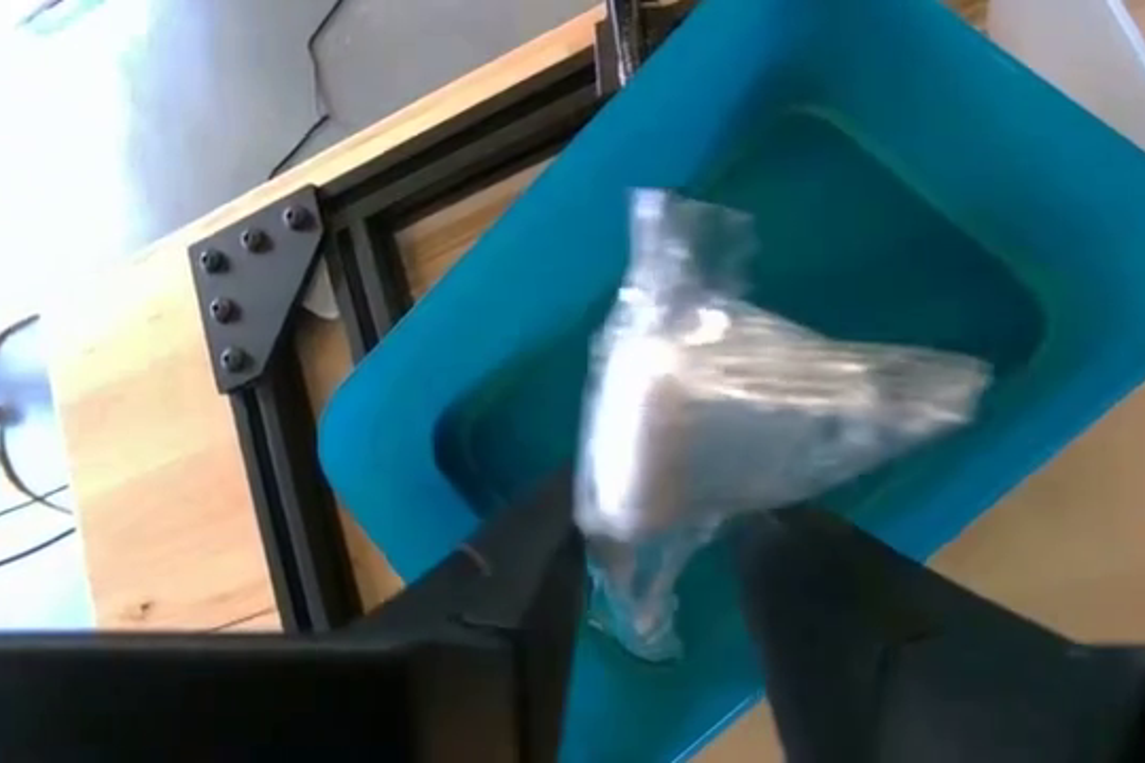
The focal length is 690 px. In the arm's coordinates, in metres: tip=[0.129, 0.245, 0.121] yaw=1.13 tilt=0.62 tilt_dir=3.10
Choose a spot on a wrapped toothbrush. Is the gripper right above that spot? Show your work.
Wrapped toothbrush: pixel (734, 403)
Going straight down, the gripper lands at: (654, 506)
Offset right in the image ~ 0.015 m
Offset up in the image ~ 0.013 m
Image right, in the arm's axes = (cos(yaw), sin(yaw)) = (cos(1.13), sin(1.13)) = (0.427, 0.904)
Image up, in the arm's axes = (-sin(yaw), cos(yaw)) = (-0.904, 0.427)
Move = offset right * image right + offset up * image up = 0.015 * (0.427, 0.904) + 0.013 * (-0.904, 0.427) = (-0.005, 0.019) m
New position = tip + move = (0.129, 0.245) + (-0.005, 0.019) = (0.124, 0.264) m
Length of the move = sqrt((-0.005)**2 + 0.019**2) = 0.01965 m
Lined up (within 0.02 m)? 0.01965 < 0.02, so yes
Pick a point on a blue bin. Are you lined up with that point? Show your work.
Blue bin: pixel (1097, 191)
Going straight down, the gripper lands at: (654, 506)
Offset right in the image ~ 0.087 m
Offset up in the image ~ 0.066 m
Image right, in the arm's axes = (cos(yaw), sin(yaw)) = (cos(1.13), sin(1.13)) = (0.427, 0.904)
Image up, in the arm's axes = (-sin(yaw), cos(yaw)) = (-0.904, 0.427)
Move = offset right * image right + offset up * image up = 0.087 * (0.427, 0.904) + 0.066 * (-0.904, 0.427) = (-0.023, 0.107) m
New position = tip + move = (0.129, 0.245) + (-0.023, 0.107) = (0.106, 0.352) m
Length of the move = sqrt((-0.023)**2 + 0.107**2) = 0.109 m
Lined up (within 0.02 m)? 0.109 >= 0.02, so no
